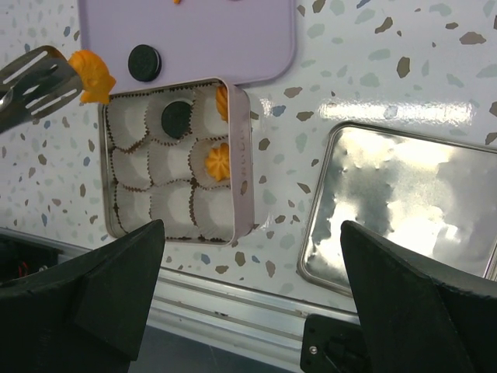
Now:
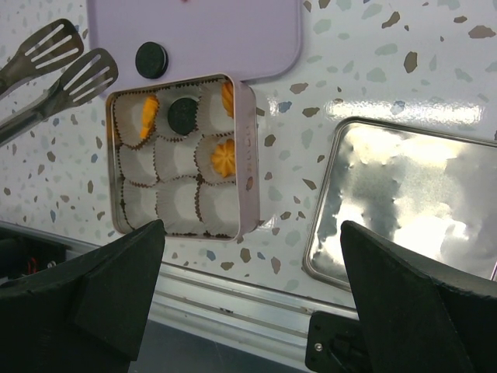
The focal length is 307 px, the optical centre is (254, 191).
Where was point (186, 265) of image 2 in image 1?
[181, 269]
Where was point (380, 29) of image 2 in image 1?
[373, 35]
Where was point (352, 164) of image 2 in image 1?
[345, 168]
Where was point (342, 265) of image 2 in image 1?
[336, 268]
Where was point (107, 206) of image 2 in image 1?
[100, 209]
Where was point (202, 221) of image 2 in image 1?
[196, 225]
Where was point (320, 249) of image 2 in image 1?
[314, 252]
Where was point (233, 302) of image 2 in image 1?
[228, 306]
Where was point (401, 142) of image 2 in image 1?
[394, 146]
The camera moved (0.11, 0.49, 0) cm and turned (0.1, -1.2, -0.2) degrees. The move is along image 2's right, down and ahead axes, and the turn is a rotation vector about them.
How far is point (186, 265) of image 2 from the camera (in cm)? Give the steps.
Same point in image 1: (181, 269)
Lens distortion: small
Without the rotation = (181, 269) rotated by (-0.1, 1.2, 0.2) degrees = (187, 269)
Parallax in y = 269 - 265 = 4 px, too small to triangulate
Depth by eye ≈ 42.0 cm
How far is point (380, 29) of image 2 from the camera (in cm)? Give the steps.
Same point in image 1: (373, 35)
Lens distortion: small
Without the rotation = (373, 35) rotated by (-0.1, 1.2, 0.2) degrees = (381, 35)
Parallax in y = 35 - 29 = 6 px, too small to triangulate
Depth by eye ≈ 31.1 cm
